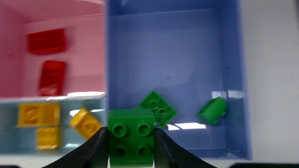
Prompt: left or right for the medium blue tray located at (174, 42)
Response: Right.

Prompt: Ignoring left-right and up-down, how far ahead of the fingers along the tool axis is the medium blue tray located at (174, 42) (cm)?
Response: 20 cm.

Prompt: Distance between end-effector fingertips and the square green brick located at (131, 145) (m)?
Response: I'd put it at 0.01 m.

